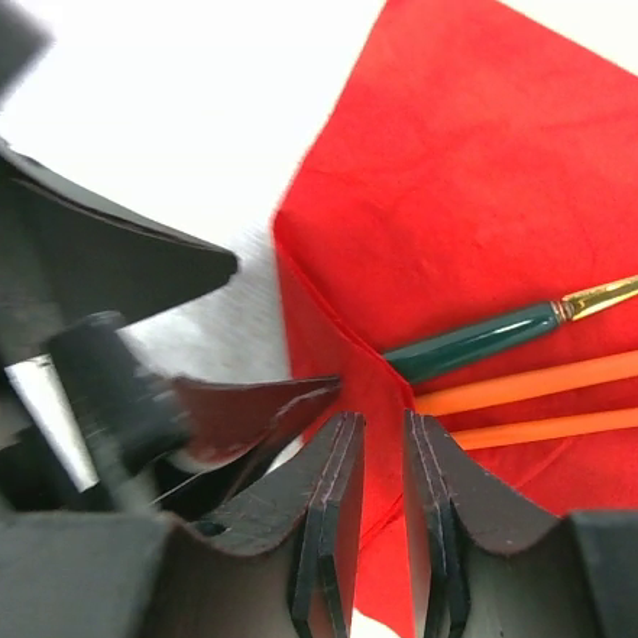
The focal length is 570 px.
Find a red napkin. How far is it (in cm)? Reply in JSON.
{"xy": [491, 172], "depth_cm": 18.2}
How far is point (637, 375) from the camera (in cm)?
17.3
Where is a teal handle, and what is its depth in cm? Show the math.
Pixel: (436, 355)
Opposite edges: (396, 369), (561, 312)
Size in pixels = sqrt((561 - 396)^2 + (369 - 312)^2) = 175 px
Real size ≈ 5.6 cm
Distance from the camera = focal length * real size / size in pixels = 570 * 5.6 / 175 = 18.2 cm
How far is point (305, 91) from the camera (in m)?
0.197
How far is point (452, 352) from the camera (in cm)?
18.4
